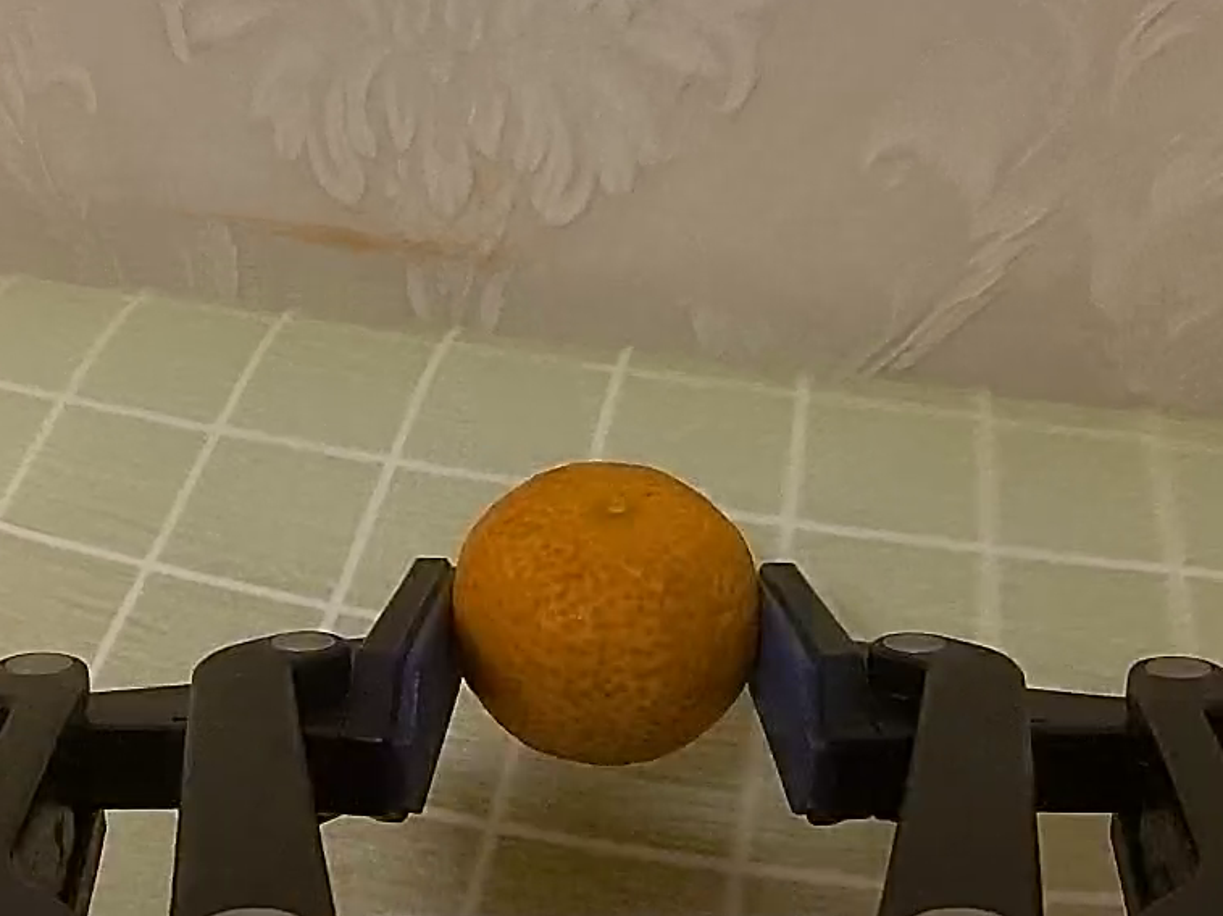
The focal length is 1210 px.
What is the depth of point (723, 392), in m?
0.243
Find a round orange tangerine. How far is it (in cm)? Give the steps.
Location: (604, 587)
Edges: (454, 613), (755, 613)
Size in pixels = 755 - 454 = 301 px
Real size ≈ 3.2 cm
Distance = focal length × real size / size in pixels = 1210 × 3.2 / 301 = 12.9 cm
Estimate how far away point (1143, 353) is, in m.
0.249
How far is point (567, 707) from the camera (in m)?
0.119
